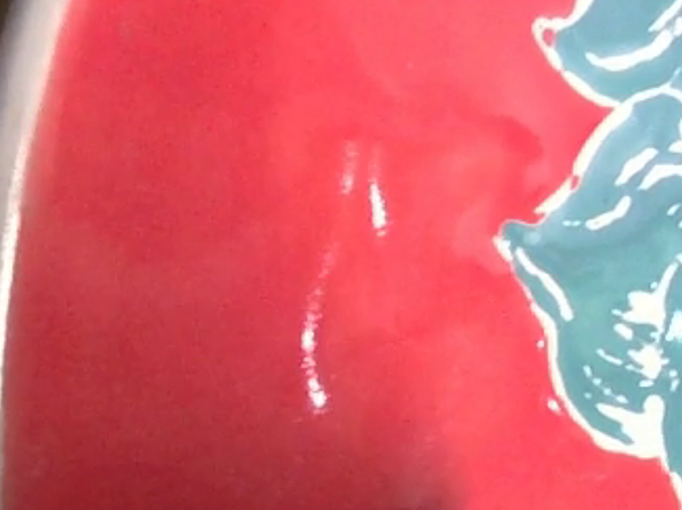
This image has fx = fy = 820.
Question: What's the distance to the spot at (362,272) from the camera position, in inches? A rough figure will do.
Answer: 3 inches

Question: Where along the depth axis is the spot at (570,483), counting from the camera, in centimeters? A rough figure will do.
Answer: 11 centimeters

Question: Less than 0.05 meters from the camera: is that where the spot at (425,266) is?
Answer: nope

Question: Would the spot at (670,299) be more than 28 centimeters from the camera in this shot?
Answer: nope

